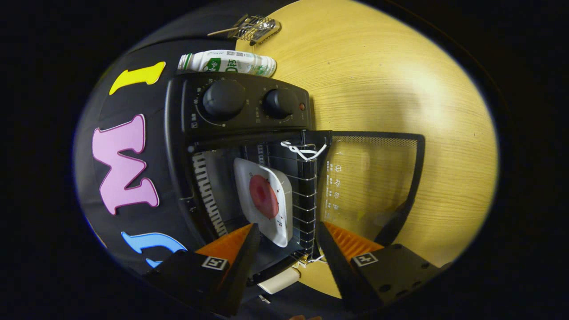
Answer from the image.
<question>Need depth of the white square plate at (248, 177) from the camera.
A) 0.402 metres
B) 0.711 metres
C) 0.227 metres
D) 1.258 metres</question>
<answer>C</answer>
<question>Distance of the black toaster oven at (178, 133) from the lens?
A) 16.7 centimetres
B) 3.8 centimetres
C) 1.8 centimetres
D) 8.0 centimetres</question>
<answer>D</answer>
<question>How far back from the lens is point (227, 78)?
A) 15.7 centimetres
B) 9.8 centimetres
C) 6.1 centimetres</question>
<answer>B</answer>
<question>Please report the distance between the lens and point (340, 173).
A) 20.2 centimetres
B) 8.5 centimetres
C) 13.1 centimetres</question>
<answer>A</answer>
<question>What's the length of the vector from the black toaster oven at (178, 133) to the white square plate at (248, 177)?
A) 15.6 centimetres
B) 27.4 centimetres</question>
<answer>A</answer>
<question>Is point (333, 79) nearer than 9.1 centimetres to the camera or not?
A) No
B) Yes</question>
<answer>A</answer>
